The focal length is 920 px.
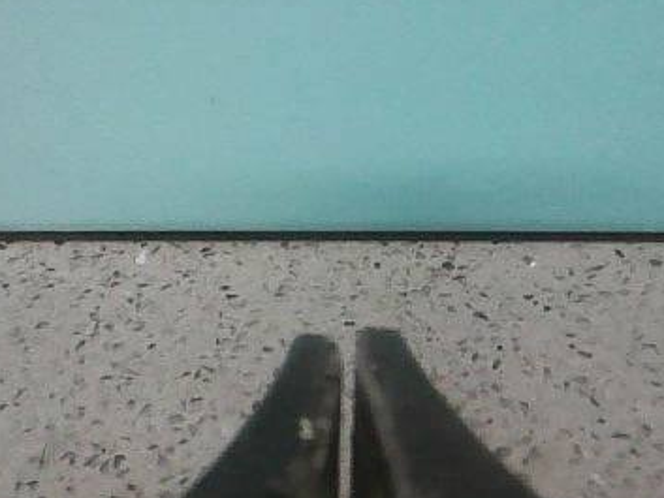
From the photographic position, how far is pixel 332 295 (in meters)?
0.200

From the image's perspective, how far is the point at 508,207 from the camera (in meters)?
0.204

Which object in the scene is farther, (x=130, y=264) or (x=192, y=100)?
(x=130, y=264)

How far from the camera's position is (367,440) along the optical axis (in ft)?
0.309

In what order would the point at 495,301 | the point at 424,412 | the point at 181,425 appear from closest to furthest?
the point at 424,412 < the point at 181,425 < the point at 495,301

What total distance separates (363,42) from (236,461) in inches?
4.40

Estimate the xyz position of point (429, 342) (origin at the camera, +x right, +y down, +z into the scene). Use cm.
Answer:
(2.0, 1.9, 18.9)

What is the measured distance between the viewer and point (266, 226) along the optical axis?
8.29 inches

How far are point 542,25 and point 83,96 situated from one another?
9.2 centimetres

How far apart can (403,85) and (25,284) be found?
9.3 cm

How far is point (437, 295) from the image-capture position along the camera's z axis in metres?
0.199

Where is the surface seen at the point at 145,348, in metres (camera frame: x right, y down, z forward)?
(-0.038, 0.020, 0.190)

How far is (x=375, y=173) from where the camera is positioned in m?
0.198

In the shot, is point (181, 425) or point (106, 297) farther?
point (106, 297)

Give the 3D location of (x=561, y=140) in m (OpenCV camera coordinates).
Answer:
(0.047, -0.023, 0.190)

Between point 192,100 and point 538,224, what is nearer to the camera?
point 192,100

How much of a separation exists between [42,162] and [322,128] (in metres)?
0.061

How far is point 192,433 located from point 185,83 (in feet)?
0.222

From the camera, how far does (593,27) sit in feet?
0.563

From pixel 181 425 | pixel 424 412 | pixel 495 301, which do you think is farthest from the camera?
pixel 495 301

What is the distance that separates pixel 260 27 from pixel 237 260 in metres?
0.057

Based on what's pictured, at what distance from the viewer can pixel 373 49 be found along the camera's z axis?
17.7 centimetres

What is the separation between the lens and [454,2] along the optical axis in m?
0.169
